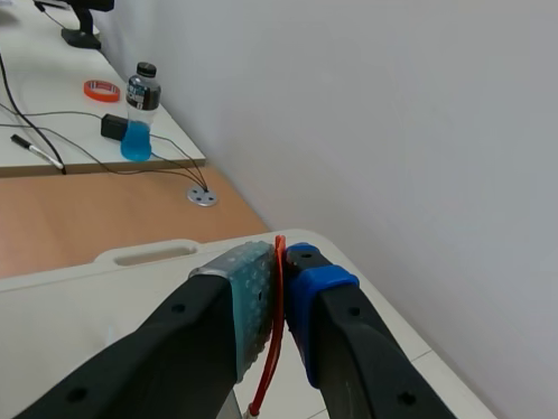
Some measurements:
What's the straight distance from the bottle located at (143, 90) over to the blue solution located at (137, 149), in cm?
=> 15.3 centimeters
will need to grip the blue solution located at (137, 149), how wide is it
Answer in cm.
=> 6.3 centimeters
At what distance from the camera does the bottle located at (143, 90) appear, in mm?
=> 931 millimeters
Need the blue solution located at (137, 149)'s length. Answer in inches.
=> 3.5 inches
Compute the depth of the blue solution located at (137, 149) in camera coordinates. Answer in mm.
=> 1028 millimeters
